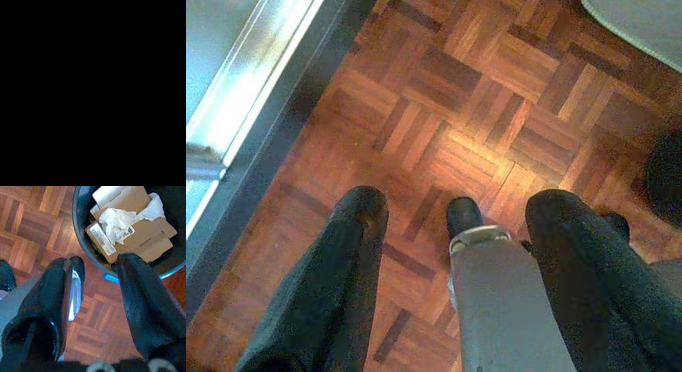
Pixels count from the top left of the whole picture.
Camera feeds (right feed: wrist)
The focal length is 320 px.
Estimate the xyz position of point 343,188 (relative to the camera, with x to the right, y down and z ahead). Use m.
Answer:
(-0.187, 0.003, 0.631)

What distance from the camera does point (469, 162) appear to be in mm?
630

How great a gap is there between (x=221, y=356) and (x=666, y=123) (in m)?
1.003

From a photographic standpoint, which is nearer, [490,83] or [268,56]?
[268,56]

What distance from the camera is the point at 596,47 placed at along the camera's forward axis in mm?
627

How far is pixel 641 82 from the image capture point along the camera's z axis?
0.627m

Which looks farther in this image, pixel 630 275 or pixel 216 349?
pixel 216 349

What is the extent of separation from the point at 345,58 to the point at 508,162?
38.6cm

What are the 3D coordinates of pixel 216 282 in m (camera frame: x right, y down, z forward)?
(-0.444, 0.191, 0.632)

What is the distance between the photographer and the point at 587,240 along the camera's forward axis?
0.236ft

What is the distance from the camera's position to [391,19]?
2.068ft

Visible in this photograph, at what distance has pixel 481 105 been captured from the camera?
63.0cm

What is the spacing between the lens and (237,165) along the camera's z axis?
53.9cm

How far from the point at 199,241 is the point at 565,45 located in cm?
76.8

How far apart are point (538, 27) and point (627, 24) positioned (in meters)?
0.155

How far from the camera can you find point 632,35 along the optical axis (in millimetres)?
596

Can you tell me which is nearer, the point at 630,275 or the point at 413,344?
the point at 630,275
